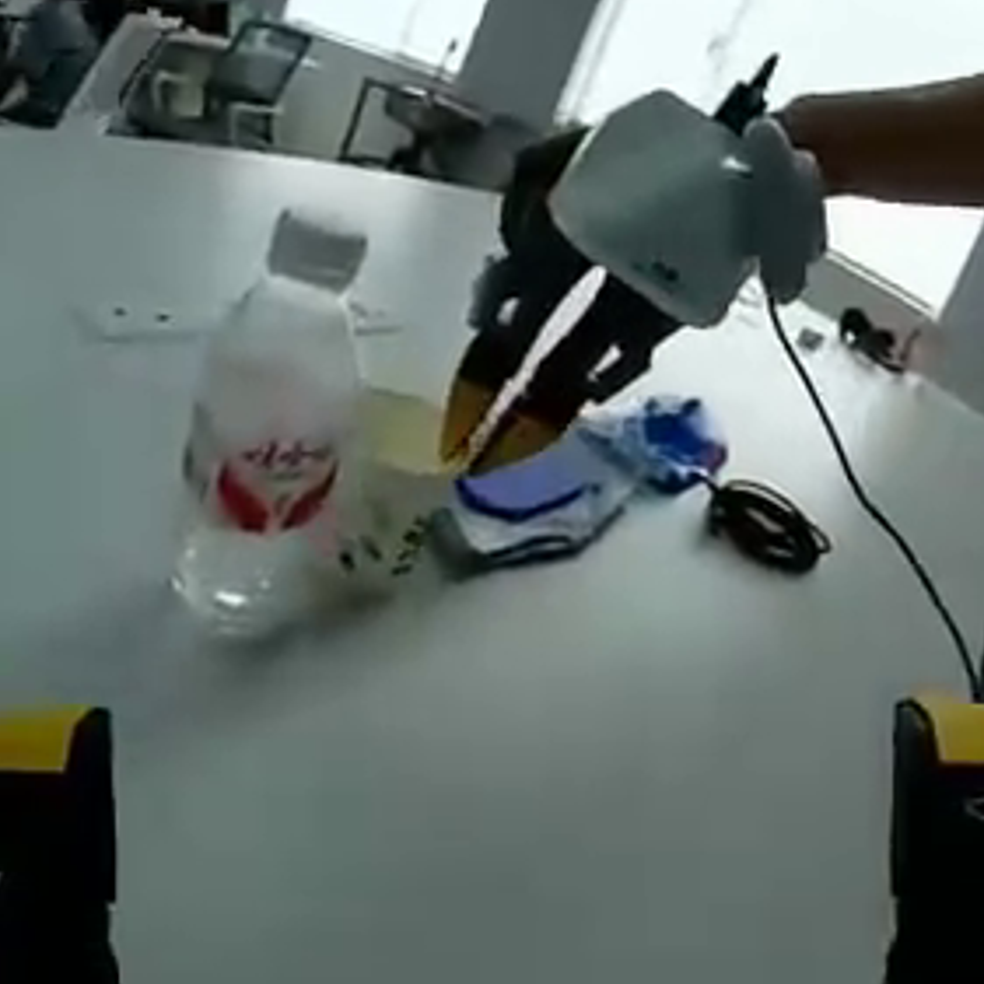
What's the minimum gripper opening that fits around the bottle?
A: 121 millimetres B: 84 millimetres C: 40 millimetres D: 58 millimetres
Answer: D
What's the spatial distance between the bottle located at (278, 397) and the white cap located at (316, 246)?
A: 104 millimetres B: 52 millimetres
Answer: B
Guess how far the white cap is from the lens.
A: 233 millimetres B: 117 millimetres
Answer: A
